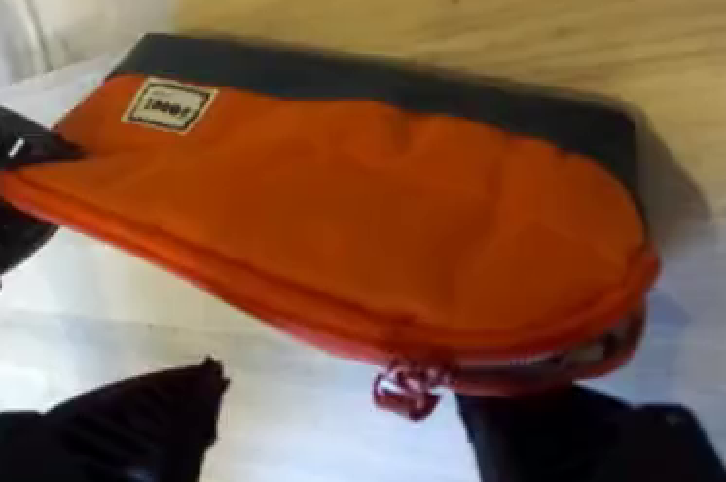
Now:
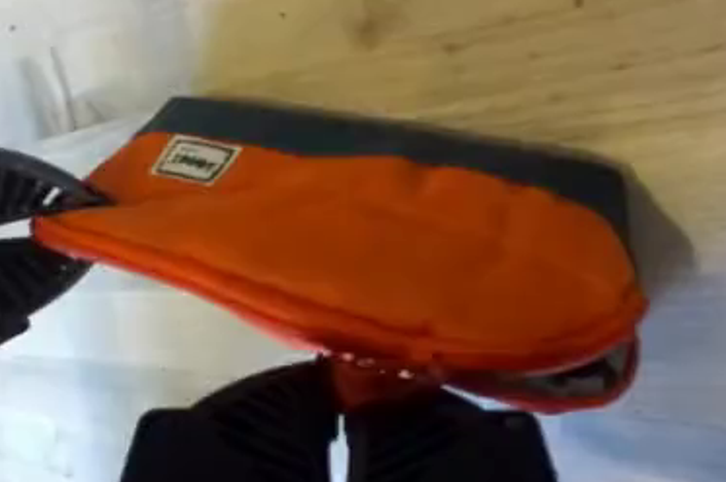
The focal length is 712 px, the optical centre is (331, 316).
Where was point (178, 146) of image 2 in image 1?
[151, 90]
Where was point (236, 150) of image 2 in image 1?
[212, 94]
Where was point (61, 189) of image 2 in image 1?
[25, 140]
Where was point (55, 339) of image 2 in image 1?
[40, 293]
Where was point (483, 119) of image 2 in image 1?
[481, 57]
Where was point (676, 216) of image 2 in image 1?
[691, 165]
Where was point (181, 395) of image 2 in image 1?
[170, 353]
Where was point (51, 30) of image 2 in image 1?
out of view
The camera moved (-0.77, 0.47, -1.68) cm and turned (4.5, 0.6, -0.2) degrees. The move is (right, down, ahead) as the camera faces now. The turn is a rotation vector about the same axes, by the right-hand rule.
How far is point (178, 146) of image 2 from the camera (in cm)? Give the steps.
In image 1: (151, 90)
Lens distortion: small
Corrected for the turn = (151, 90) rotated by (-4.5, -0.6, 0.2) degrees = (148, 149)
Parallax in x = 148 - 178 = -30 px
Pixels from centre = 148 - 331 = -183 px
Depth = (focal length · move right - pixels from centre · move ahead) / parallax = (712 · (-0.77) - (-183) · (-1.68)) / (-30) = (-548.24 - 307.44) / (-30) = -855.68 / (-30) = 28.5 cm
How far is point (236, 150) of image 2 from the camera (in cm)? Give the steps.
In image 1: (212, 94)
Lens distortion: small
Corrected for the turn = (212, 94) rotated by (-4.5, -0.6, 0.2) degrees = (208, 153)
Parallax in x = 208 - 236 = -28 px
Pixels from centre = 208 - 331 = -123 px
Depth = (focal length · move right - pixels from centre · move ahead) / parallax = (712 · (-0.77) - (-123) · (-1.68)) / (-28) = (-548.24 - 206.64) / (-28) = -754.88 / (-28) = 27.0 cm
